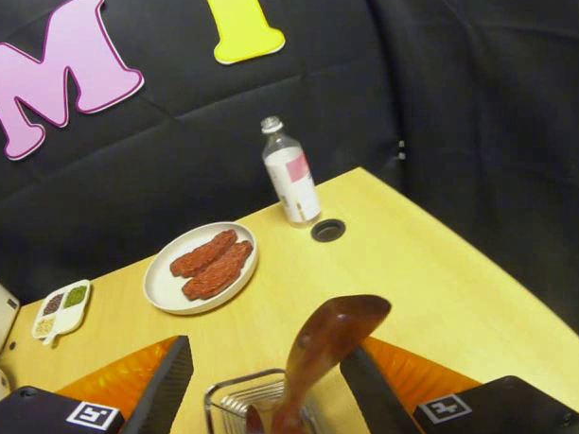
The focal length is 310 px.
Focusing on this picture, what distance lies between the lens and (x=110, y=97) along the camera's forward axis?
19.29 inches

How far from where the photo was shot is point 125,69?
47.5 centimetres

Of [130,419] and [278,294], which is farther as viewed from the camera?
[278,294]

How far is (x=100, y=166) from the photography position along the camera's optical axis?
1.790 feet

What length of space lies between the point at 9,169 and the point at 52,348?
0.44 m

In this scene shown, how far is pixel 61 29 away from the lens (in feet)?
1.19

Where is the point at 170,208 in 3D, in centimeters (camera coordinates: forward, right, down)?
(65.6, -27.0, -2.1)

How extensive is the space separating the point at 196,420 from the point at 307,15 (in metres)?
0.87

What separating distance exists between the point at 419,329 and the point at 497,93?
0.58 meters

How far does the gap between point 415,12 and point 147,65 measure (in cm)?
63.5

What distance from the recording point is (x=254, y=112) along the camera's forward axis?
63.6 cm

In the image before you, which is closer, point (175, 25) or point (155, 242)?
point (175, 25)

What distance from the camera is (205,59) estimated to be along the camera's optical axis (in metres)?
0.54

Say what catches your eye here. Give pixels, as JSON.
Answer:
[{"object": "chopstick holder", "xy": [232, 427]}]

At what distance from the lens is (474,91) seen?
54.7 cm

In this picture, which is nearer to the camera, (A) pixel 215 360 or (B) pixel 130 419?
(B) pixel 130 419

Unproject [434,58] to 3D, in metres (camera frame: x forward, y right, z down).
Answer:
(0.578, 0.363, -0.427)

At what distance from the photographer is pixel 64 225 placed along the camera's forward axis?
0.56 meters
